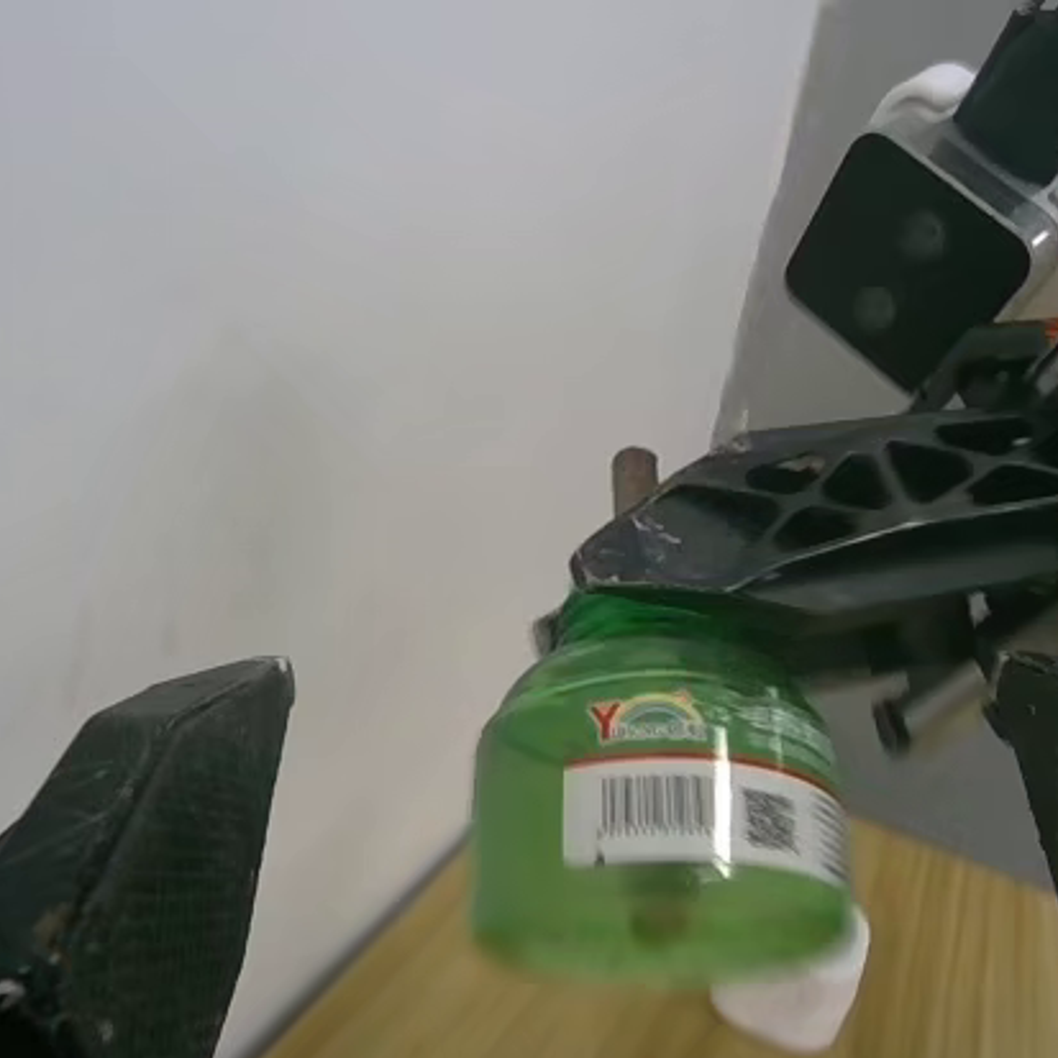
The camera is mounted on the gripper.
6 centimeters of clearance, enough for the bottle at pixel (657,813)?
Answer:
Yes.
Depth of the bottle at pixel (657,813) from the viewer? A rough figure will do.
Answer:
9 centimeters.
